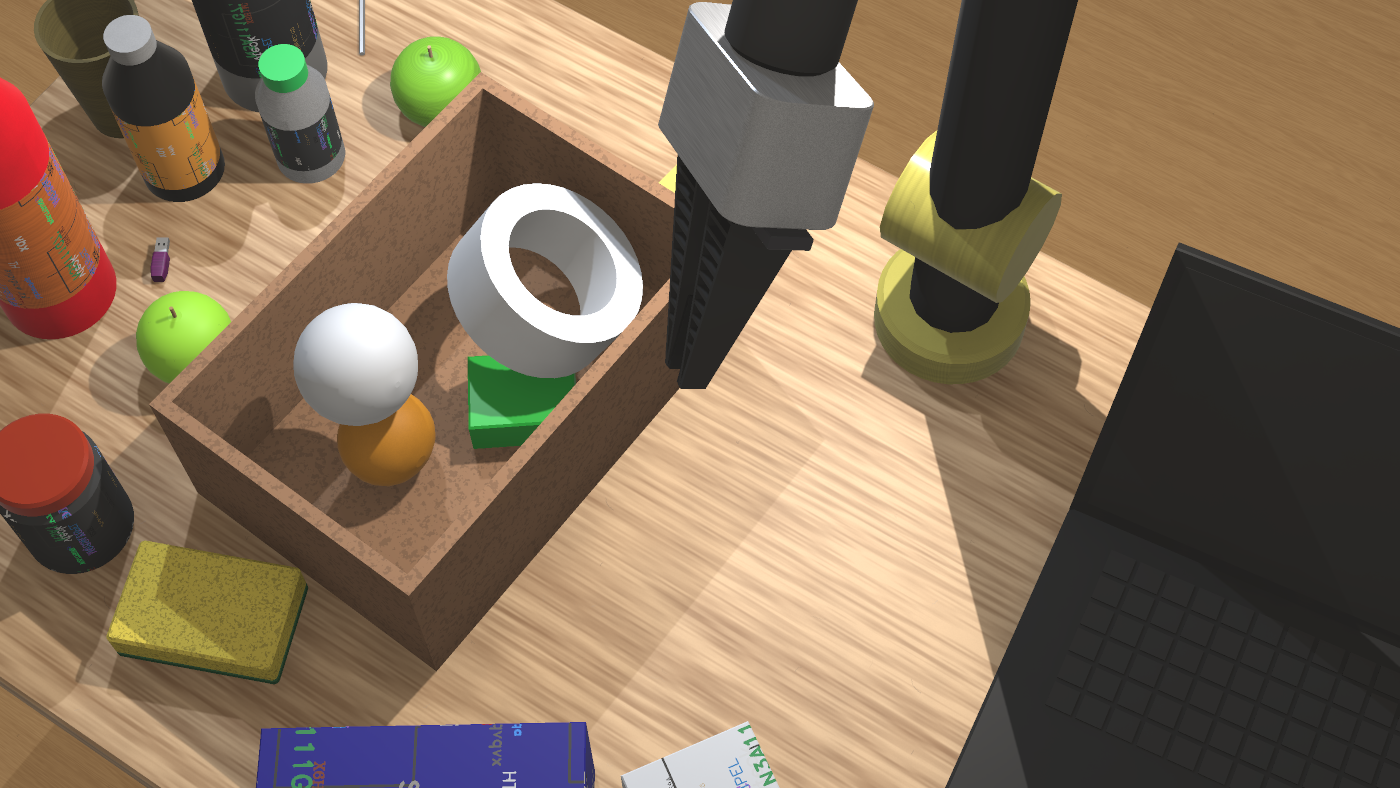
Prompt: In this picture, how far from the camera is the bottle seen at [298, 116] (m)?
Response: 1.28

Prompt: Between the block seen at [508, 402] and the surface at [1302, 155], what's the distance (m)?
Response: 1.45

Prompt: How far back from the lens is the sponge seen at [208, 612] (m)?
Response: 1.17

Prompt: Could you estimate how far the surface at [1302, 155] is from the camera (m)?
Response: 2.36

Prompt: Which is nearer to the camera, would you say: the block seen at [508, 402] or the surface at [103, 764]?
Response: block seen at [508, 402]

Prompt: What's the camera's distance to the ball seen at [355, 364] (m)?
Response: 1.13

